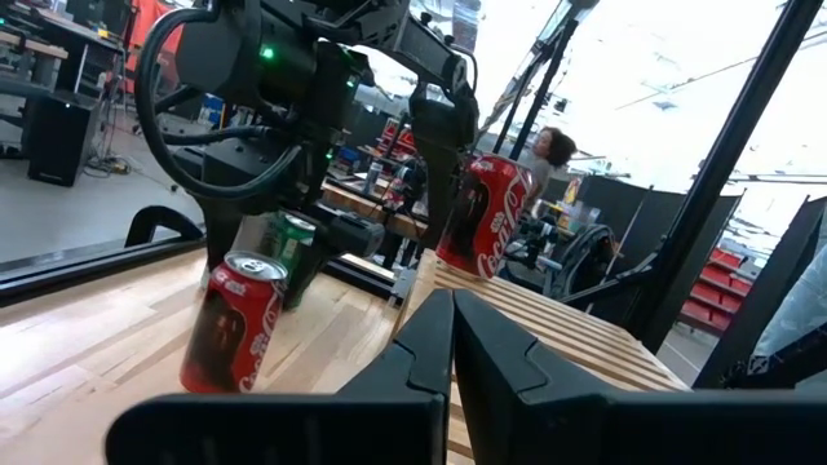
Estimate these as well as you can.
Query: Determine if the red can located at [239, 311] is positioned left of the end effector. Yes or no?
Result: Yes
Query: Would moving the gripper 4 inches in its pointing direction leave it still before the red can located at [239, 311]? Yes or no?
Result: Yes
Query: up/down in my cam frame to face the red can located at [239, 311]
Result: Down
